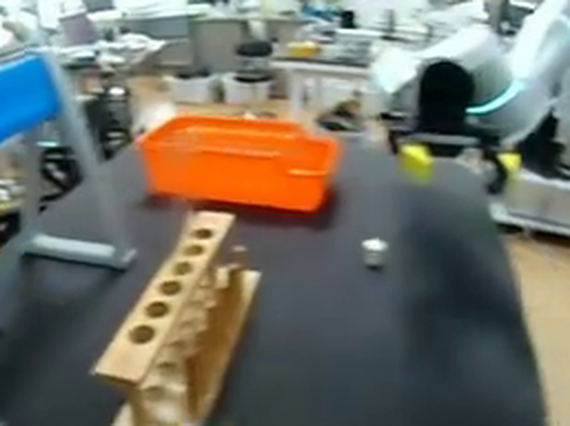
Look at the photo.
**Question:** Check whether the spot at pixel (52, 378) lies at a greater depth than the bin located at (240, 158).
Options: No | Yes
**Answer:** No

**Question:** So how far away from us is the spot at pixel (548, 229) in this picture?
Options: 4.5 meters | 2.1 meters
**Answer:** 2.1 meters

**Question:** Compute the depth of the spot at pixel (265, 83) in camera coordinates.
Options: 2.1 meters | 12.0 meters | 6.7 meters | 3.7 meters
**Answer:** 3.7 meters

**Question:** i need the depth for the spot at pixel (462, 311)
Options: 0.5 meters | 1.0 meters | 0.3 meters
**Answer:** 0.5 meters

